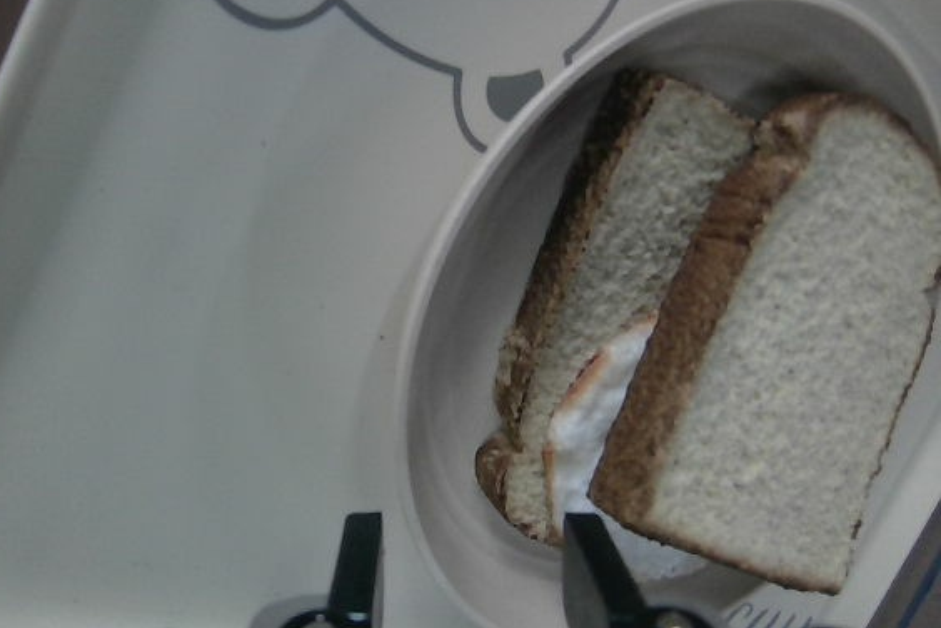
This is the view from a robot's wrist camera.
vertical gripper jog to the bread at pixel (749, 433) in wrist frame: Up: 12mm
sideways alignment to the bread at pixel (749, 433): Right: 79mm
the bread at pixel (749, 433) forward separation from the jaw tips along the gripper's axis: 52mm
